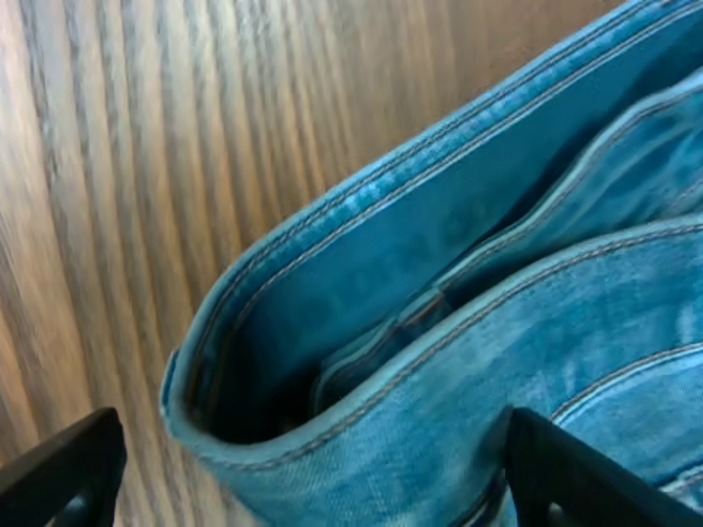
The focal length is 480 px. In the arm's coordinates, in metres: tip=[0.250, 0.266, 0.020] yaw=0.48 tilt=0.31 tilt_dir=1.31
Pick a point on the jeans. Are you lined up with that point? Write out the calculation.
Jeans: pixel (339, 335)
Going straight down, the gripper lands at: (295, 381)
Gap right in the picture ≈ 0.010 m
Gap up in the picture ≈ 0.011 m
Picture right, in the arm's axes = (cos(yaw), sin(yaw)) = (cos(0.48), sin(0.48)) = (0.887, 0.462)
Picture up, in the arm's axes = (-sin(yaw), cos(yaw)) = (-0.462, 0.887)
Move = gap right × picture right + gap up × picture up = 0.010 × (0.887, 0.462) + 0.011 × (-0.462, 0.887) = (0.004, 0.014) m
Target = tip + move = (0.250, 0.266) + (0.004, 0.014) = (0.254, 0.280) m
Length of the move = √(0.004² + 0.014²) = 0.015 m
Lined up (within 0.02 m)? 0.015 < 0.02, so yes
